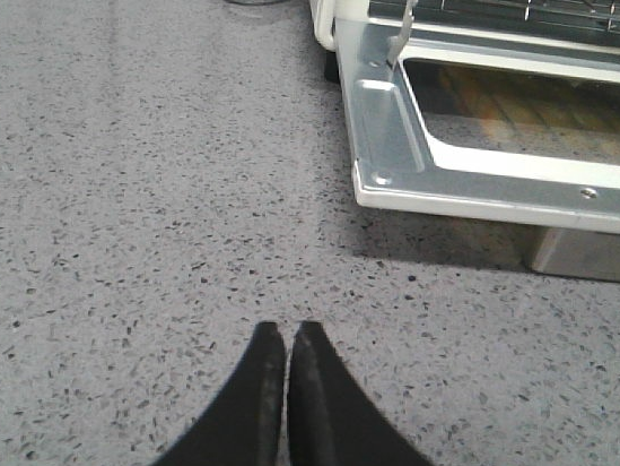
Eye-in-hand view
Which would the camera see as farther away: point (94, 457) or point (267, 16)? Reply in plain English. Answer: Depth comparison of point (94, 457) and point (267, 16): the farther is point (267, 16).
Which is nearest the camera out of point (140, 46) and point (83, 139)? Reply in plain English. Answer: Between point (140, 46) and point (83, 139), the one more in the foreground is point (83, 139).
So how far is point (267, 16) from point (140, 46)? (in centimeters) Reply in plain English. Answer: The distance separating point (267, 16) and point (140, 46) is roughly 12.2 cm.
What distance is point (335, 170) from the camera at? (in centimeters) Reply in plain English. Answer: The estimated depth of point (335, 170) from the camera is 25.8 cm.
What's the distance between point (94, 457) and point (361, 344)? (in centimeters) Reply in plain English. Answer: The distance of point (94, 457) from point (361, 344) is about 8.2 cm.
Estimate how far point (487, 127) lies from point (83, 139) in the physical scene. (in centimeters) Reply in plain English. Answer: As the crow flies, point (83, 139) to point (487, 127) is 21.2 cm.
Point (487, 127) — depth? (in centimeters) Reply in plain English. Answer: The distance from the camera to point (487, 127) is 31.2 cm.
